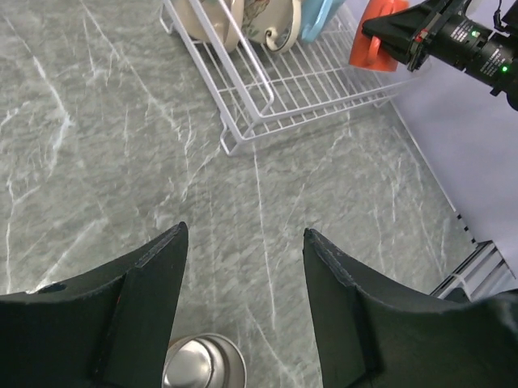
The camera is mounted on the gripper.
**Question:** Based on this wrist cam shot, is the cat-patterned cup at (267, 18) left of where the TCP is now?
**Answer:** no

**Question:** Along the approach vector, what's the offset from the TCP to the cat-patterned cup at (267, 18), in cm?
**Answer:** approximately 42.3 cm

